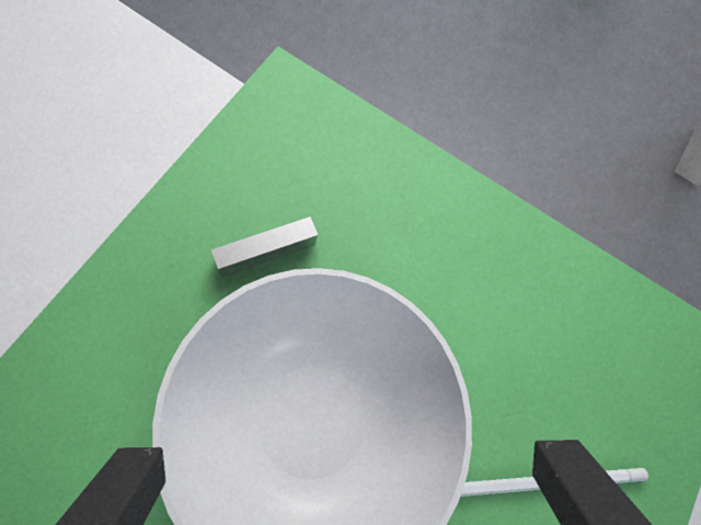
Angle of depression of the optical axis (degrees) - 71°
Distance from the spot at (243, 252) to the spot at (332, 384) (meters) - 0.092 meters
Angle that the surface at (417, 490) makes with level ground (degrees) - 56°
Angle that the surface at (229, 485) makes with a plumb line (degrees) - 44°
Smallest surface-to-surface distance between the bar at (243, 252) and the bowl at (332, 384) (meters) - 0.032 meters
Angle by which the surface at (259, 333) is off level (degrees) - 47°
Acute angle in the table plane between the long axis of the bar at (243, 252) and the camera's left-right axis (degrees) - 23°
